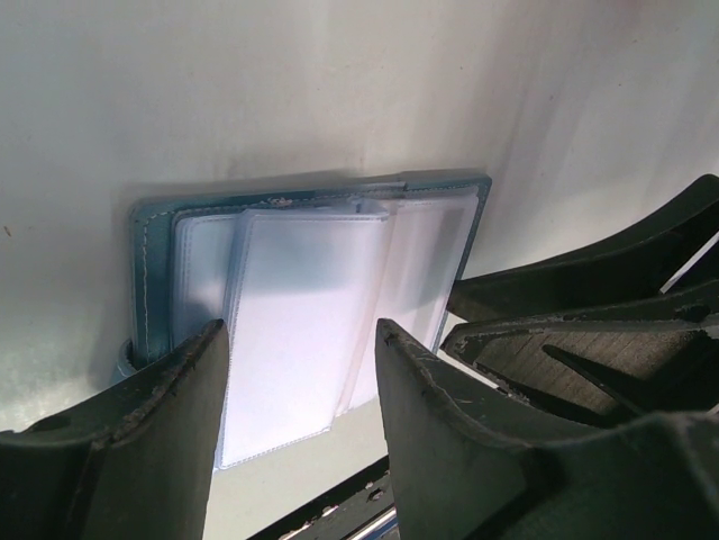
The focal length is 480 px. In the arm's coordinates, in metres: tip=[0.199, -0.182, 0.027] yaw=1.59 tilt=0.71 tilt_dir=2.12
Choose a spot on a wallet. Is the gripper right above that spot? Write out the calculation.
Wallet: pixel (300, 264)
Spot straight below the gripper: (281, 314)
Error right in the picture ≈ 0.008 m
Error up in the picture ≈ 0.016 m
Picture right, in the arm's axes = (cos(yaw), sin(yaw)) = (cos(1.59), sin(1.59)) = (-0.019, 1.000)
Picture up, in the arm's axes = (-sin(yaw), cos(yaw)) = (-1.000, -0.019)
Move = error right × picture right + error up × picture up = 0.008 × (-0.019, 1.000) + 0.016 × (-1.000, -0.019) = (-0.016, 0.008) m
New position = tip + move = (0.199, -0.182) + (-0.016, 0.008) = (0.183, -0.174) m
Distance to move = √((-0.016)² + 0.008²) = 0.018 m
Lined up (within 0.02 m)? 0.018 < 0.02, so yes
